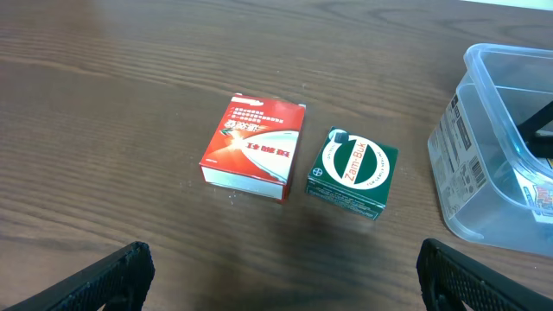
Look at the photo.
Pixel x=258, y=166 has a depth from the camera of 221 millimetres.
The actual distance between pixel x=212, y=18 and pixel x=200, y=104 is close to 188 millimetres.
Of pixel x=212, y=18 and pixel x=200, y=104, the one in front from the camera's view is pixel x=200, y=104.
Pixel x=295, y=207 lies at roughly 233 millimetres from the camera.
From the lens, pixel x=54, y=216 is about 219 millimetres away.
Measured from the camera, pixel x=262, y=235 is 218 millimetres away.
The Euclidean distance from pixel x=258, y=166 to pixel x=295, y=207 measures 47 millimetres.
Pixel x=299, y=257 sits 209 millimetres from the camera.
